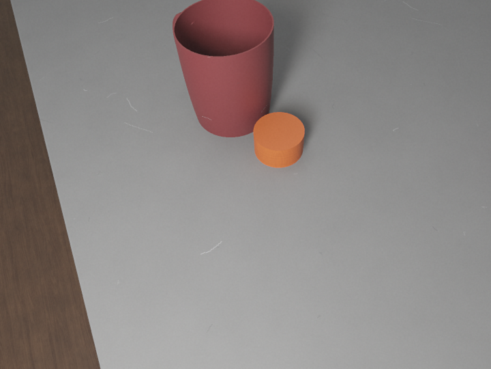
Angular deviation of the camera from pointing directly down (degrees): 35
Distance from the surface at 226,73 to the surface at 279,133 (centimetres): 7.3
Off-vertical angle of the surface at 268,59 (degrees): 1
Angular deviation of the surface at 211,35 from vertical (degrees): 1
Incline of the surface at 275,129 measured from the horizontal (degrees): 0
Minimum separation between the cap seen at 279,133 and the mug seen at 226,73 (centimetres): 0.7
